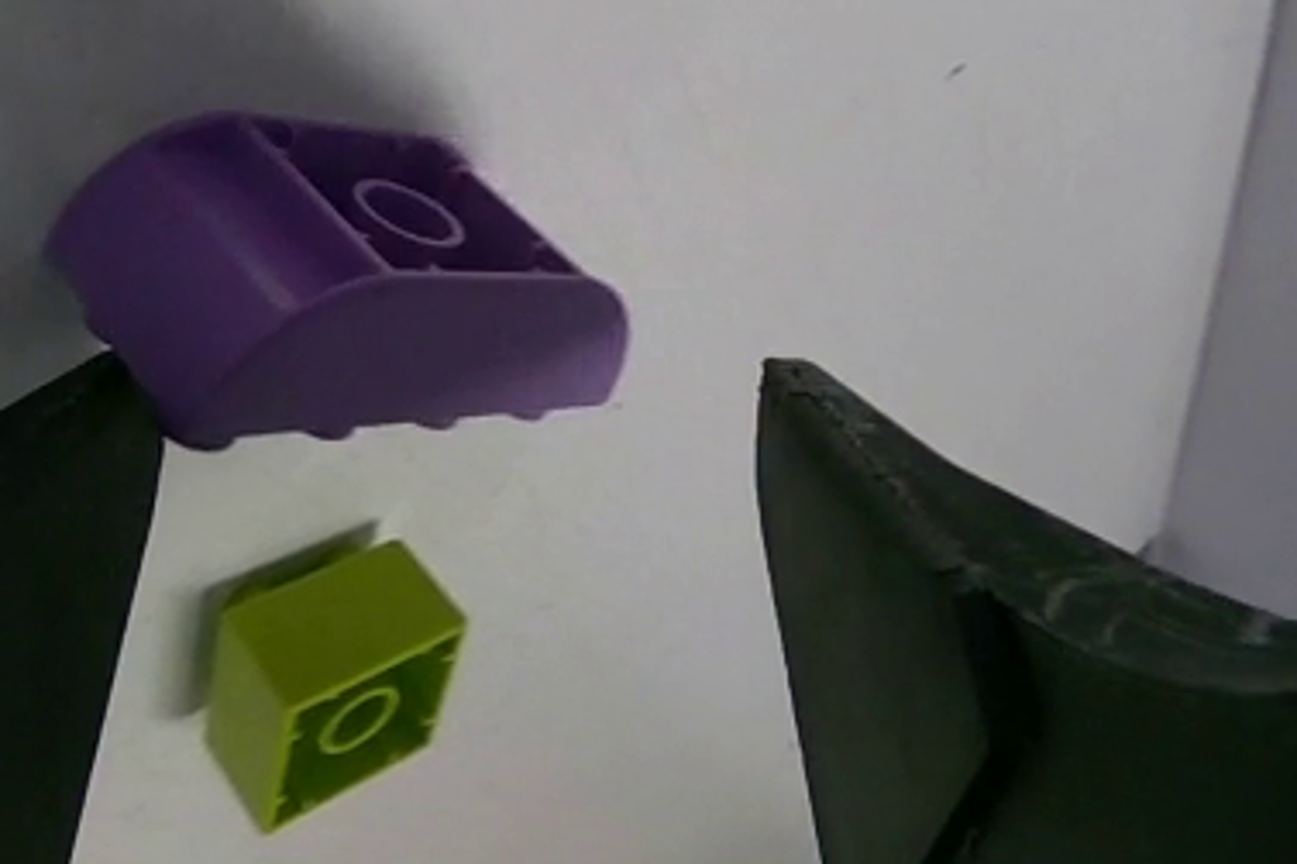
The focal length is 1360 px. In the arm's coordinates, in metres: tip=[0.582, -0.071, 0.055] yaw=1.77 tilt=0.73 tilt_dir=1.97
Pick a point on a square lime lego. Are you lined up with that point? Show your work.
Square lime lego: pixel (331, 659)
Spot straight below the gripper: (452, 385)
Offset right in the picture ≈ -0.013 m
Offset up in the picture ≈ -0.062 m
Picture right, in the arm's axes = (cos(yaw), sin(yaw)) = (cos(1.77), sin(1.77)) = (-0.198, 0.980)
Picture up, in the arm's axes = (-sin(yaw), cos(yaw)) = (-0.980, -0.198)
Move = offset right · picture right + offset up · picture up = -0.013 · (-0.198, 0.980) + (-0.062) · (-0.980, -0.198) = (0.063, 0.000) m
New position = tip + move = (0.582, -0.071) + (0.063, 0.000) = (0.645, -0.071) m
Length of the move = √(0.063² + 0.000²) = 0.063 m
Lined up (within 0.02 m)? 0.063 ≥ 0.02, so no
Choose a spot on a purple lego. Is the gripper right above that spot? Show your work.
Purple lego: pixel (287, 273)
Spot straight below the gripper: (452, 385)
Offset right in the picture ≈ -0.017 m
Offset up in the picture ≈ 0.028 m
Picture right, in the arm's axes = (cos(yaw), sin(yaw)) = (cos(1.77), sin(1.77)) = (-0.198, 0.980)
Picture up, in the arm's axes = (-sin(yaw), cos(yaw)) = (-0.980, -0.198)
Move = offset right · picture right + offset up · picture up = -0.017 · (-0.198, 0.980) + 0.028 · (-0.980, -0.198) = (-0.024, -0.022) m
New position = tip + move = (0.582, -0.071) + (-0.024, -0.022) = (0.558, -0.093) m
Length of the move = √((-0.024)² + (-0.022)²) = 0.033 m
Lined up (within 0.02 m)? 0.033 ≥ 0.02, so no
